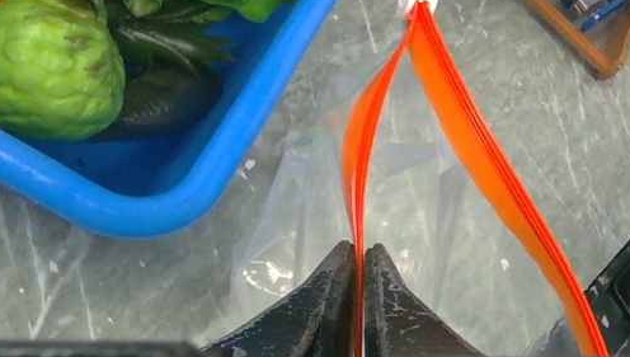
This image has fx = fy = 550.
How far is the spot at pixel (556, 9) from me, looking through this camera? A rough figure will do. 25 inches
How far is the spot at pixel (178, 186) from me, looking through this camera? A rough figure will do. 10 inches
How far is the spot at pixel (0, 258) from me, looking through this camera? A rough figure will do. 13 inches
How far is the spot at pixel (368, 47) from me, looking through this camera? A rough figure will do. 20 inches
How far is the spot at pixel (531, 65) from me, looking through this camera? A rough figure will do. 24 inches
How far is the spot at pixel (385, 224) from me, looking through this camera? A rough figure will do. 18 inches
